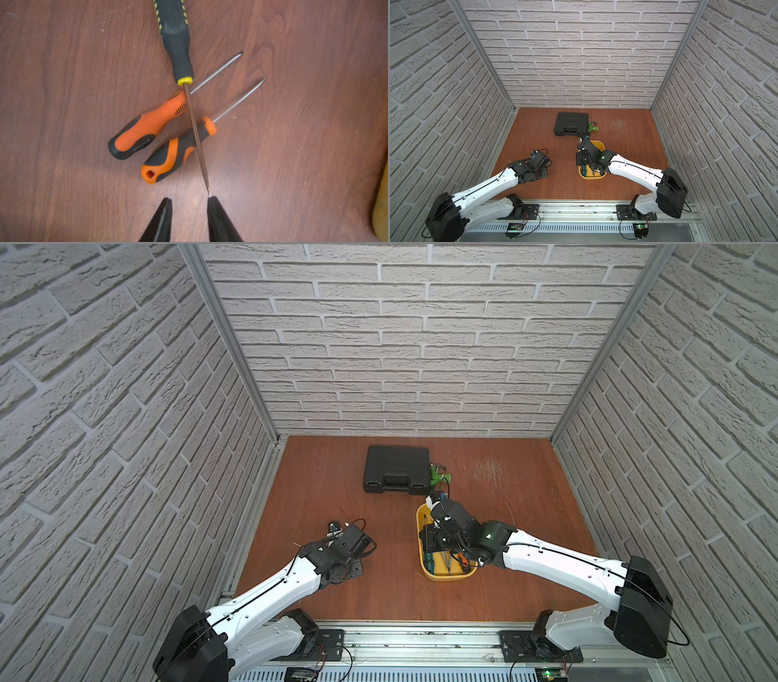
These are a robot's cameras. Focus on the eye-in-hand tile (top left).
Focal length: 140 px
<question>how much further does the gripper need to advance to be level with the black-yellow screwdriver at (178, 41)</question>
<answer>It's 6.5 cm.</answer>
<question>left or right of the jaws: the black-yellow screwdriver at (178, 41)</question>
<answer>Left for the black-yellow screwdriver at (178, 41).</answer>
